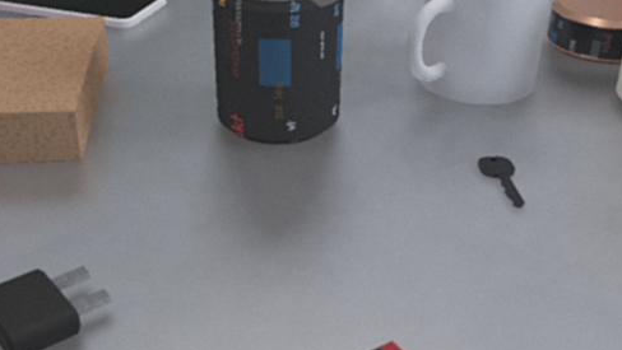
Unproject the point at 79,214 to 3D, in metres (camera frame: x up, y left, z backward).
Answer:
(-0.022, 0.127, -0.457)

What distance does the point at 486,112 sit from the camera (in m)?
0.57

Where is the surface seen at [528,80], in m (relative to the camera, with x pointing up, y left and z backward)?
(0.066, -0.153, -0.586)

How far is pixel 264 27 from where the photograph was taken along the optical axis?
481mm

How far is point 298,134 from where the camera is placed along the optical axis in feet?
1.71

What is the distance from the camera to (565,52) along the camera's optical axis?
65.8cm

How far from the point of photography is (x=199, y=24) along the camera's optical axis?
0.70 m

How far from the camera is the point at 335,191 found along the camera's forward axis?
48.1cm

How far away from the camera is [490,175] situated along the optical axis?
19.55 inches

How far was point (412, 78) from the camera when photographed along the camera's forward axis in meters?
0.62

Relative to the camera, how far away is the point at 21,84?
51.6 cm
